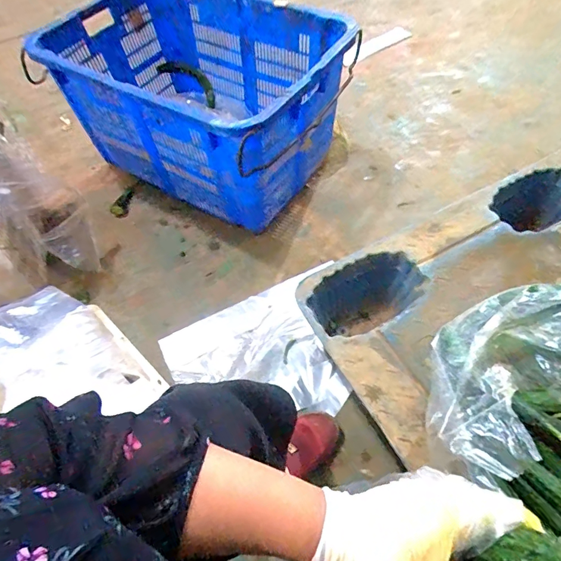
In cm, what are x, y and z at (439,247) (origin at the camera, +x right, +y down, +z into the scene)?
(33.4, -6.9, 84.7)

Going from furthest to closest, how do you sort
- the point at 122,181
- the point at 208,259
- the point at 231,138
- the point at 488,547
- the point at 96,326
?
1. the point at 122,181
2. the point at 208,259
3. the point at 231,138
4. the point at 96,326
5. the point at 488,547

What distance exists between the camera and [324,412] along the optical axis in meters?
0.810

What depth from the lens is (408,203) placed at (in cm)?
113.6

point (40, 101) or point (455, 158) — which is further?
point (40, 101)

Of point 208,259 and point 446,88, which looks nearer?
point 208,259

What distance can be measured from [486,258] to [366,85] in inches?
36.29

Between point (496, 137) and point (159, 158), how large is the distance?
1018 millimetres

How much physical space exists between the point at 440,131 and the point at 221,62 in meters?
0.727

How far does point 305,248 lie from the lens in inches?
40.76

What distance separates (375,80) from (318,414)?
4.036ft

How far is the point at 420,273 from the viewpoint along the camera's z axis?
81.3 cm

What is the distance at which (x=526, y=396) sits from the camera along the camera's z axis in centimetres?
52.7

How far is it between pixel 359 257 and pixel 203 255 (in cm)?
41.8

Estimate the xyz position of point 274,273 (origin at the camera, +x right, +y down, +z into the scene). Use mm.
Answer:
(-14, -18, 1005)

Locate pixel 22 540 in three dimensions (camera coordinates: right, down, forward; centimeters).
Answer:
(-11.3, 11.3, 17.6)

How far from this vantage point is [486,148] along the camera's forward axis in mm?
1241

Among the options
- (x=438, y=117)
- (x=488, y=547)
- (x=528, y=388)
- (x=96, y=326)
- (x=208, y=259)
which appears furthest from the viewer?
(x=438, y=117)

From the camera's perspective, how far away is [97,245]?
1.040m

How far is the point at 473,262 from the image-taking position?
0.815 metres

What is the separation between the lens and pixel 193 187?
102.1 cm

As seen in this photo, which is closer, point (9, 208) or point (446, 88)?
point (9, 208)

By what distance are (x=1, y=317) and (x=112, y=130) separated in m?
0.531
